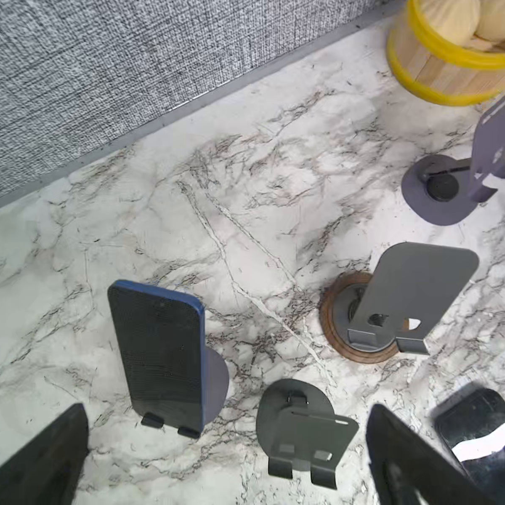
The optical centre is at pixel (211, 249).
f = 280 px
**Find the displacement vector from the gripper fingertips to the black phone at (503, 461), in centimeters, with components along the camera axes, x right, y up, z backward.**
(27.2, -13.5, -17.7)

